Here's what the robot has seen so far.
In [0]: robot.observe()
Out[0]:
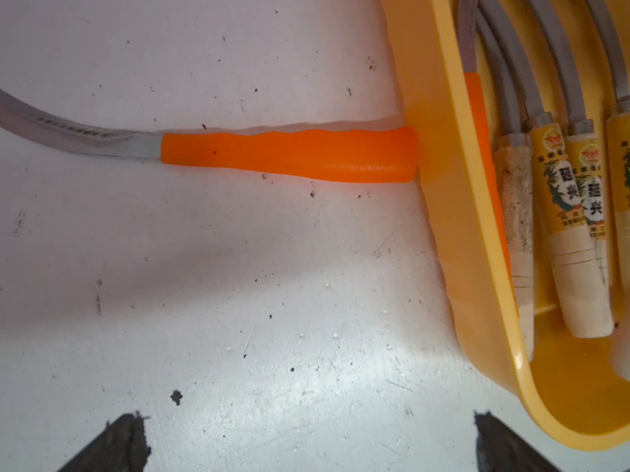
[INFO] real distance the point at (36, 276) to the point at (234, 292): 101 mm
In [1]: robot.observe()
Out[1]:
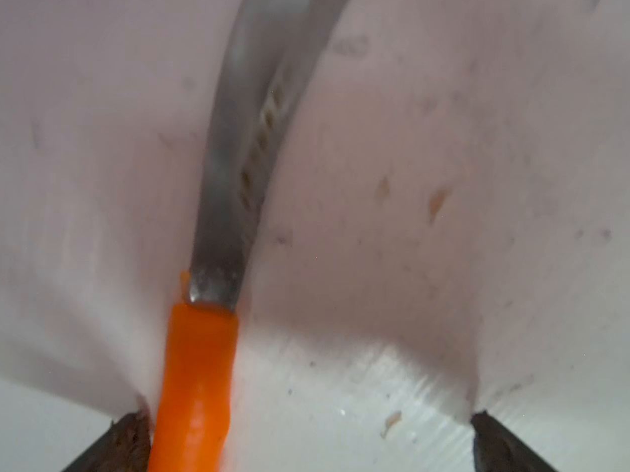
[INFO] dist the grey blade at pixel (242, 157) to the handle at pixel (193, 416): 62 mm
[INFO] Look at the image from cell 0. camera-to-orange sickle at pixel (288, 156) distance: 191 mm
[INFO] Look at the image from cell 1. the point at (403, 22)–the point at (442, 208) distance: 35 mm
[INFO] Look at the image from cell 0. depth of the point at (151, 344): 181 mm
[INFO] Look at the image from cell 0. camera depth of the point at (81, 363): 172 mm
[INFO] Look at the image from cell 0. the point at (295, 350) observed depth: 202 mm
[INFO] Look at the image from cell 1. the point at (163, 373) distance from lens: 85 mm
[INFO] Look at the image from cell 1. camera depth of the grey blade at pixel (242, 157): 69 mm
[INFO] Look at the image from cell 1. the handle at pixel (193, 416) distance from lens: 84 mm
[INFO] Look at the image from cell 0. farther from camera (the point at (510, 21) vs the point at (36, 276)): The point at (510, 21)
